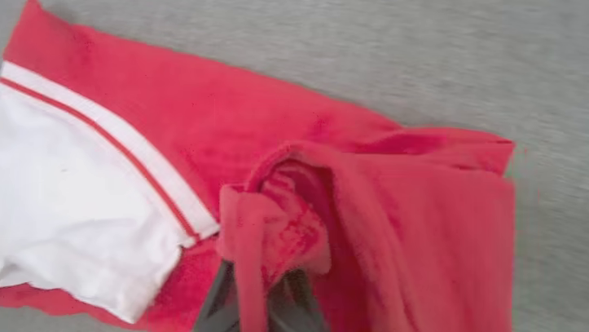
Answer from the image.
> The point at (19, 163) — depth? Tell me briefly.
Its depth is about 0.195 m.
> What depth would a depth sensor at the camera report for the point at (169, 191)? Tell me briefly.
Depth: 0.184 m.
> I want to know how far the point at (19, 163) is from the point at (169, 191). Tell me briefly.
Best guess: 0.087 m.
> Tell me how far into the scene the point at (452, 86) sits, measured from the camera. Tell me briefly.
Somewhere near 0.187 m.
